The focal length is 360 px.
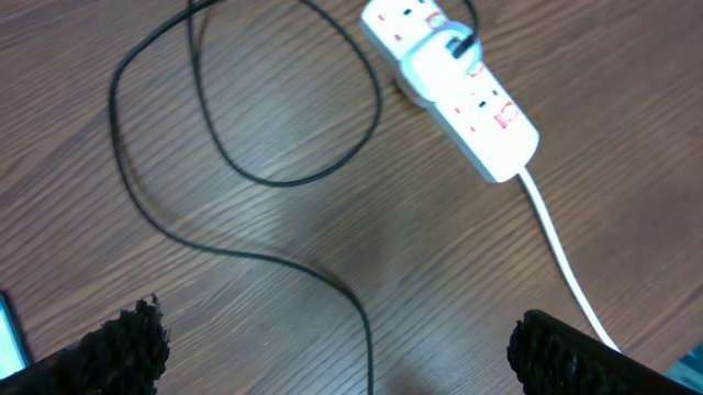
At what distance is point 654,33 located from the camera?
37.7cm

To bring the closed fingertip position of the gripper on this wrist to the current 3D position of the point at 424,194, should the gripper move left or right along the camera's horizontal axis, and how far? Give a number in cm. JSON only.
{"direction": "right", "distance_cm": 7.5}

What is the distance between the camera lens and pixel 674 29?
0.380 m

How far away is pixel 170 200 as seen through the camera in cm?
32.2

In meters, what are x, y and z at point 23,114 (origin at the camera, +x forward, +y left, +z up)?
(0.305, 0.281, 0.070)

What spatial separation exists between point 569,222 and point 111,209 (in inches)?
17.59

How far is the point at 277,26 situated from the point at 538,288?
0.367 m

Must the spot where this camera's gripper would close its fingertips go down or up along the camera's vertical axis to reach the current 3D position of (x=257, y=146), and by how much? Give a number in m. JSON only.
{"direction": "up", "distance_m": 0.081}

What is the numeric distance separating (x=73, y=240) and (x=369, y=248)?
0.267 metres

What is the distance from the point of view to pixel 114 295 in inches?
12.53

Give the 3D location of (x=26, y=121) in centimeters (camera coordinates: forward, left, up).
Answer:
(30.6, 27.9, 6.5)

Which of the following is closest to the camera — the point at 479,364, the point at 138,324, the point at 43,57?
the point at 138,324

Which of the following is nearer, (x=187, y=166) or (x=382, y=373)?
(x=187, y=166)

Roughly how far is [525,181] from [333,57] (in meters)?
0.222

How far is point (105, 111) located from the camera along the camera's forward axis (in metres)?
0.313

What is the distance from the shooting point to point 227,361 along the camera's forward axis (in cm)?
33.2

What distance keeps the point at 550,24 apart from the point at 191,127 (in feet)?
1.216

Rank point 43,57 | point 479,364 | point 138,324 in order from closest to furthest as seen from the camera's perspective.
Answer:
point 138,324, point 43,57, point 479,364

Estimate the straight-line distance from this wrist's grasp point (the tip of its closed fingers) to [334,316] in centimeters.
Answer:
26.2

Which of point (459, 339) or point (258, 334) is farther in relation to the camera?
point (459, 339)

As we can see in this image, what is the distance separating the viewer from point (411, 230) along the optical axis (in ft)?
1.149

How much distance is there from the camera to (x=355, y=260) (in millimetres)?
344

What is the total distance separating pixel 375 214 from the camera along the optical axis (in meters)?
0.345

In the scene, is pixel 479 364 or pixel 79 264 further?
pixel 479 364

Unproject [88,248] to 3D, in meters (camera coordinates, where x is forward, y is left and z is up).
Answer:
(0.315, 0.232, -0.047)

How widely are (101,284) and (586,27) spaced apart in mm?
536

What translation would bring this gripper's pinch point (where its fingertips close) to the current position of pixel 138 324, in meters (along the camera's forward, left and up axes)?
(-0.014, 0.048, 0.005)
